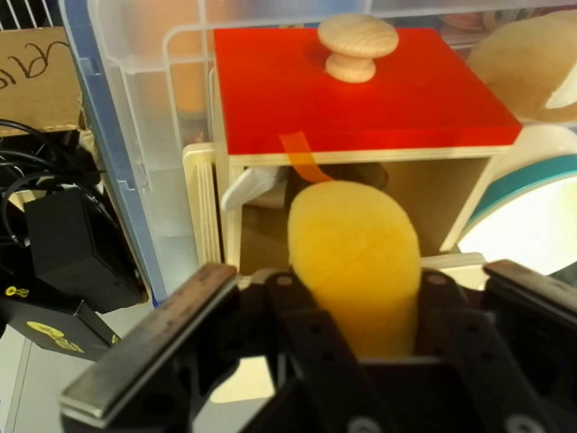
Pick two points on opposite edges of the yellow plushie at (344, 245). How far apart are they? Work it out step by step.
True size ≈ 4.0 cm
Edge pixels: (288, 249), (418, 240)
Size in the image = sqrt((418 - 288)^2 + (249 - 240)^2) = 130 px
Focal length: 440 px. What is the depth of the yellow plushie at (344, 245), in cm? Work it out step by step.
Distance = focal length * true size / size in the image = 440 * 4.0 / 130 = 13.5 cm
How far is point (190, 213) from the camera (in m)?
0.330
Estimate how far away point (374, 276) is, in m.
0.124
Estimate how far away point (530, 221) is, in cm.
31.5
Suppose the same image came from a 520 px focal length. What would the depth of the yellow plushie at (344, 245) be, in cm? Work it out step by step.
Distance = focal length * true size / size in the image = 520 * 4.0 / 130 = 16.0 cm
